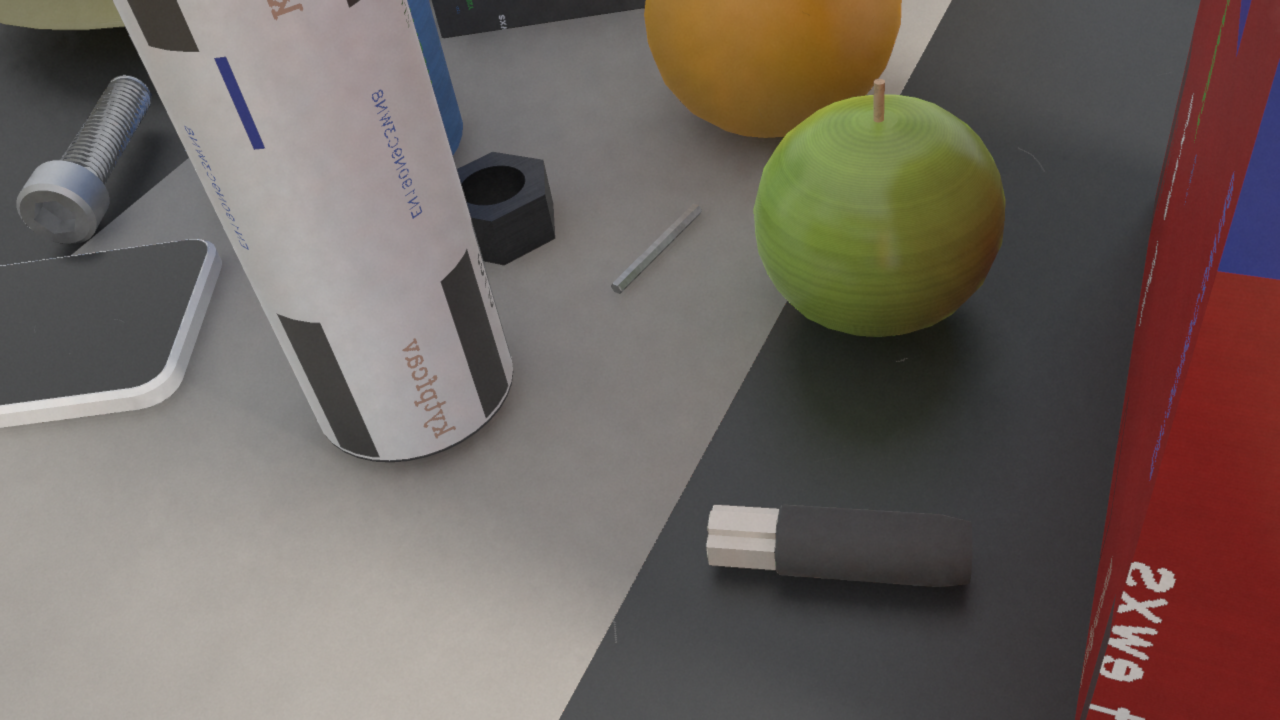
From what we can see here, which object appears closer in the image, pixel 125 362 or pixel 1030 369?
pixel 1030 369

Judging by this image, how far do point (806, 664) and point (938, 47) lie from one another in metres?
0.25

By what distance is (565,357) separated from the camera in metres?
0.30

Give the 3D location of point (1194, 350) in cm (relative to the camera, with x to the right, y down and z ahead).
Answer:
(6.2, -0.1, 12.5)

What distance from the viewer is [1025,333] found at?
0.29 meters

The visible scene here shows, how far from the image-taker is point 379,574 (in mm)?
261

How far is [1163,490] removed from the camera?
14.1cm

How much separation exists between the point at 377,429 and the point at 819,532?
0.11m

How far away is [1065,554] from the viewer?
0.789 feet

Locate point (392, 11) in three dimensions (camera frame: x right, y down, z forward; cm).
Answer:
(-4.8, -6.8, 21.8)

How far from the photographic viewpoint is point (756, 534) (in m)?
0.24

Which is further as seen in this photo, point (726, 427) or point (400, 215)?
point (726, 427)

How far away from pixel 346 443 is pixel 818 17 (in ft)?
0.57

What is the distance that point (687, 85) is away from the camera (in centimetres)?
34.0

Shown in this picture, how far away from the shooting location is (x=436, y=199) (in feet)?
0.80

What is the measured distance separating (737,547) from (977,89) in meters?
0.21

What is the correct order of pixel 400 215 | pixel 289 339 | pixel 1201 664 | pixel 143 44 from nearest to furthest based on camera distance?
pixel 1201 664, pixel 143 44, pixel 400 215, pixel 289 339
